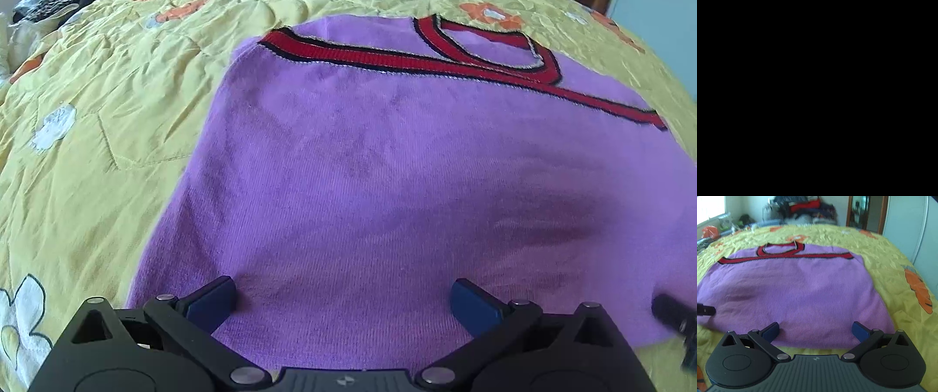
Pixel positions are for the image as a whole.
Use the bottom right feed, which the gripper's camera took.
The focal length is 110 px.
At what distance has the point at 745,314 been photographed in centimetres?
15.2

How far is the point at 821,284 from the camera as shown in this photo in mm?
198

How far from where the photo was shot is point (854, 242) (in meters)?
0.403

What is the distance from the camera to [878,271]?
0.829ft

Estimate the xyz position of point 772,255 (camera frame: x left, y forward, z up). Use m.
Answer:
(0.123, 0.285, 0.117)

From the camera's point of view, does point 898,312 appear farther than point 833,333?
Yes

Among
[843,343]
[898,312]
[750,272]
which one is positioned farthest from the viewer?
[750,272]

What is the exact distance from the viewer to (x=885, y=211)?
884 millimetres

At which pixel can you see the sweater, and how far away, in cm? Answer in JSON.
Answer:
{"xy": [802, 292], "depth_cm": 18.6}

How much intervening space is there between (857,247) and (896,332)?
364 millimetres

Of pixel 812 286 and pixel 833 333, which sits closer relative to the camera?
pixel 833 333

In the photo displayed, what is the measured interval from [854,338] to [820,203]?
227.2cm

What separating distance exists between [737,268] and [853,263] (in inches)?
11.91

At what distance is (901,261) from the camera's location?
0.320 meters

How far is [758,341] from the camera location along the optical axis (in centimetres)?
6.9

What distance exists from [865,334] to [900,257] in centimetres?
45.0

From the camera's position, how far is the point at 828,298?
176mm

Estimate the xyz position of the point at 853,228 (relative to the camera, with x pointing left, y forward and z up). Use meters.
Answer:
(-0.254, 0.647, 0.479)
